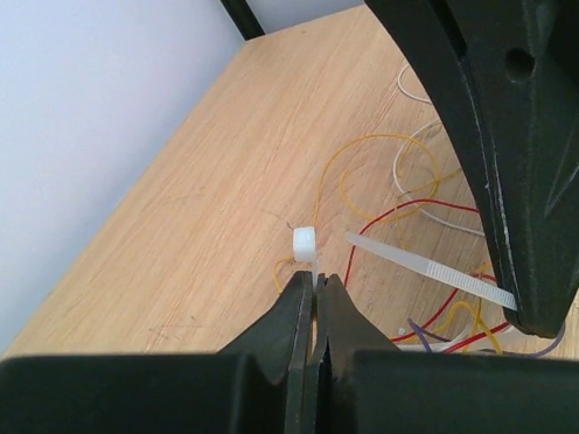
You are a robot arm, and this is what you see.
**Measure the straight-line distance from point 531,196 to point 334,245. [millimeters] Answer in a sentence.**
The distance from point 531,196 to point 334,245 is 249 millimeters.

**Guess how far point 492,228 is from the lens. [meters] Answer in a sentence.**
Point 492,228 has a depth from the camera of 0.137 meters.

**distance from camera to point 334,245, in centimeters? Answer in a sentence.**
The range from the camera to point 334,245 is 37.3 centimeters.

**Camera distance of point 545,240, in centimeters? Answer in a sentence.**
The z-distance from the camera to point 545,240 is 13.1 centimeters.

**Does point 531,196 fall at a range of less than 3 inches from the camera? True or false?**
false

